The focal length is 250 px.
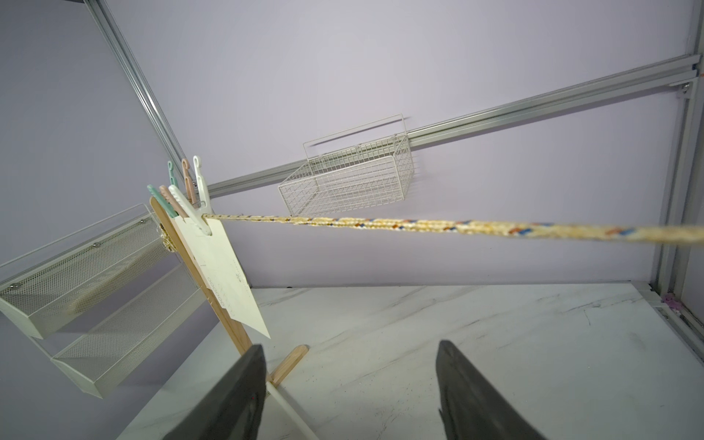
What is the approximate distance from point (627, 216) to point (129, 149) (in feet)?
4.042

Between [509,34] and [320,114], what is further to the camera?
[320,114]

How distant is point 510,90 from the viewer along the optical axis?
1.533ft

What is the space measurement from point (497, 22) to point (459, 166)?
245 millimetres

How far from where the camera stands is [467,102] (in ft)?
1.628

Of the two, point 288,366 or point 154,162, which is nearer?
point 288,366

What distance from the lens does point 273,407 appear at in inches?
20.82

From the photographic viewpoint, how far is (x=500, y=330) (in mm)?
520

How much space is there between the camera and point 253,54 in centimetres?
60.1

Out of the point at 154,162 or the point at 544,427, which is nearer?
the point at 544,427

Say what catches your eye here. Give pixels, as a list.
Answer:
- pegs (191,209)

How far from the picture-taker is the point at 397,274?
0.747 meters

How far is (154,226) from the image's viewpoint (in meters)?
0.732

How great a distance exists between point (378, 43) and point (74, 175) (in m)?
0.784

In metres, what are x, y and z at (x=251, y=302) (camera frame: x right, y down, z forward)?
(-0.132, 0.112, 0.338)

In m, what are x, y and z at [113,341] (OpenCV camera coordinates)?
(-0.583, 0.294, 0.613)

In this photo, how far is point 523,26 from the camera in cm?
42.4

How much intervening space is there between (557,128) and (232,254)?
0.599 metres
